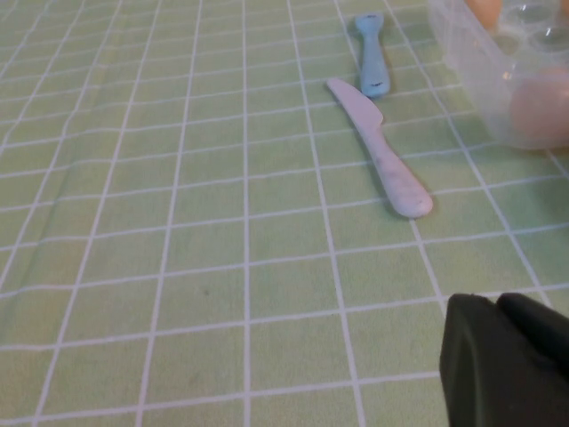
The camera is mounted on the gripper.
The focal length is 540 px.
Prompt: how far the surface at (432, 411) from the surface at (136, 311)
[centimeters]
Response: 16.0 centimeters.

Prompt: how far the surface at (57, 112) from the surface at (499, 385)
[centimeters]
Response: 47.8 centimeters.

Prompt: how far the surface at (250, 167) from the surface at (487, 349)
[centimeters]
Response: 30.4 centimeters.

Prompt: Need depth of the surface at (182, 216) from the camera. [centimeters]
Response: 35.0 centimeters.

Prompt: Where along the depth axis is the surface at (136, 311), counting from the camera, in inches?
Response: 11.6 inches.

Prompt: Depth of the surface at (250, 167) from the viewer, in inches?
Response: 15.0 inches.

